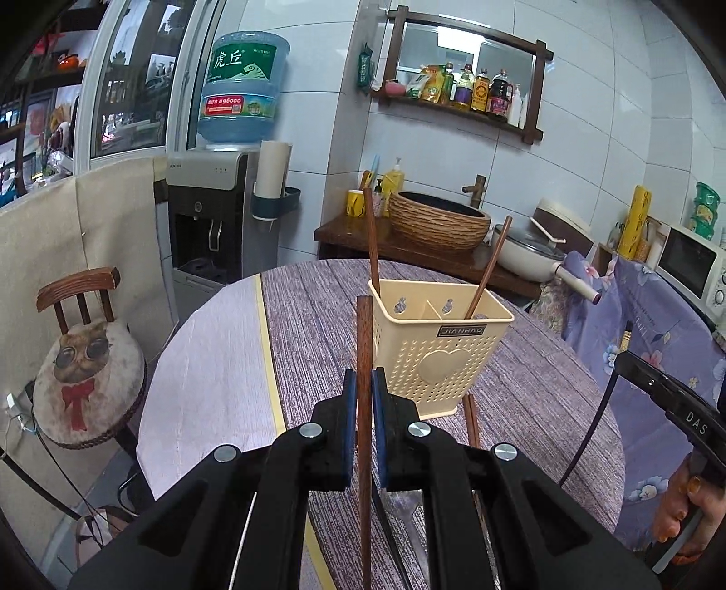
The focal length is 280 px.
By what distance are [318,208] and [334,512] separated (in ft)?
2.947

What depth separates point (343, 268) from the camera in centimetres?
64.8

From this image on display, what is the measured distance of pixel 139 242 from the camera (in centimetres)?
66.5

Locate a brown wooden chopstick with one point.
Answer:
(363, 345)

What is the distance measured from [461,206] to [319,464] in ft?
3.836

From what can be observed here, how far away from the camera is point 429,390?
0.285 m

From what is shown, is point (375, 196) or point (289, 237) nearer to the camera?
point (289, 237)

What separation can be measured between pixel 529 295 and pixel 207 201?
3.465 ft

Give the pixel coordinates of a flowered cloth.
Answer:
[645, 318]

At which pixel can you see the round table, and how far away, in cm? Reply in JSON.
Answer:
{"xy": [318, 318], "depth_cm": 45.8}

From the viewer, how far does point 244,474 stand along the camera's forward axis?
0.065m

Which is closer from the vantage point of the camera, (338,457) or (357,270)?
(338,457)

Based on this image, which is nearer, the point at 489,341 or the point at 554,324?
the point at 489,341

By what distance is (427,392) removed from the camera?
0.940 feet

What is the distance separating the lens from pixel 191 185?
66.0 cm

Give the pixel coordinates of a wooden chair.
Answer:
(86, 354)

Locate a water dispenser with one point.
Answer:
(213, 213)

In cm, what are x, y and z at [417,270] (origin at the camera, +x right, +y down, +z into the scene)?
(13.9, -8.9, 71.2)

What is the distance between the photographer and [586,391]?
15.32 inches

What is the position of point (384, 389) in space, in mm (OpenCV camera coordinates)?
(8, 32, 101)

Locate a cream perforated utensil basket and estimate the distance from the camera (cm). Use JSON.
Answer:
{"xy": [447, 359], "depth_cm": 25.7}

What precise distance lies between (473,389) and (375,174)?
106.5cm

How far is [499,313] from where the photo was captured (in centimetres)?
27.3
